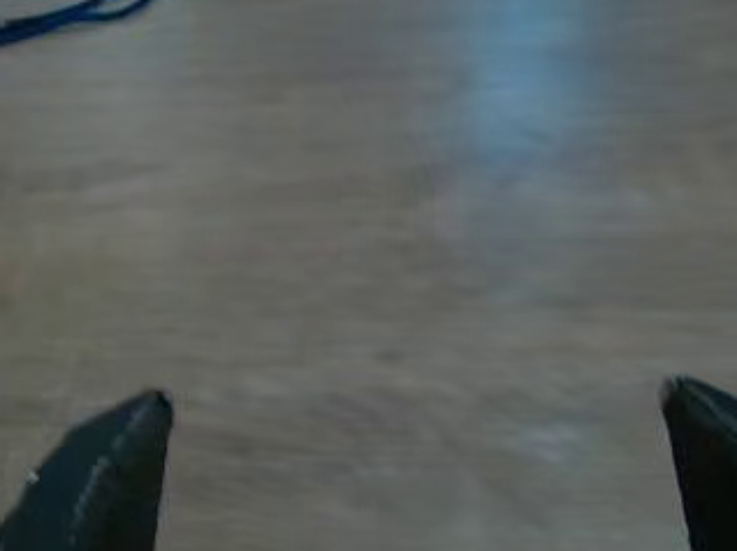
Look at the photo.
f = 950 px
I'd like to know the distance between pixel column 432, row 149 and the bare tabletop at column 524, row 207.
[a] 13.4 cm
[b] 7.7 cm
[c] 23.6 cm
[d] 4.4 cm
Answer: d
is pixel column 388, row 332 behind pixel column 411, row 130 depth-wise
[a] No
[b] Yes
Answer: a
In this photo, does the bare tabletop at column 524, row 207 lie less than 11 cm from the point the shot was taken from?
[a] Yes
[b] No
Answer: b
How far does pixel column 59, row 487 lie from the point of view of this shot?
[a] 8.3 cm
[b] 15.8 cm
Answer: a
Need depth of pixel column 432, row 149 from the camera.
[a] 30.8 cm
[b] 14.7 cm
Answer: a
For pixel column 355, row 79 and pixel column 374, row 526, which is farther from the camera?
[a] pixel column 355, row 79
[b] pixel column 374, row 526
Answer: a
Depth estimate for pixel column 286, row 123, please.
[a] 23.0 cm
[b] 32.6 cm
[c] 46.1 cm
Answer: b
